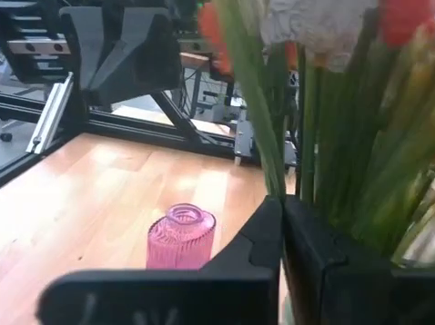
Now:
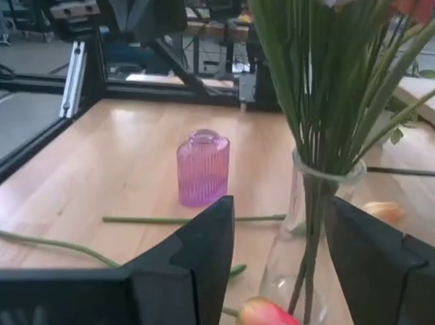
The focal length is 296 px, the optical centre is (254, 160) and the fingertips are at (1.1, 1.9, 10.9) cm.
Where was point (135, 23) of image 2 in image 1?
[103, 81]
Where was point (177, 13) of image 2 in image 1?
[168, 68]
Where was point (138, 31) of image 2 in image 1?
[106, 90]
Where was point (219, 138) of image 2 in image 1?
[203, 218]
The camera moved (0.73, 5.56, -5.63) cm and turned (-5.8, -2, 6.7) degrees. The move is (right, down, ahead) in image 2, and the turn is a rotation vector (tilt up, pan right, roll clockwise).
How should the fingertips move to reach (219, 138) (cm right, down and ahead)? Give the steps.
Match in image 1: (203, 218)
Lens distortion: small
Corrected for the turn = (203, 218) rotated by (5.8, 2, -6.7) degrees = (219, 192)
Disparity in y = 192 - 138 = 54 px
Pixels from centre = 192 - 160 = 32 px
Depth = (focal length * move down - pixels from centre * move ahead) / disparity = (296 * 5.56 - 32 * (-5.63)) / 54 = (1645.76 - (-180.16)) / 54 = 1825.92 / 54 = 33.8 cm
Right of the camera = (x - centre x) * depth / focal length = (219 - 254) * 33.8 / 296 = -4.0 cm
Down from the camera = (y - centre y) * depth / focal length = (138 - 160) * 33.8 / 296 = -2.5 cm
Offset = (right, down, depth) - fingertips = (-4.0, -2.5, 33.8) - (1.1, 1.9, 10.9) = (-5.1, -4.4, 22.9) cm
Between the fingers? no
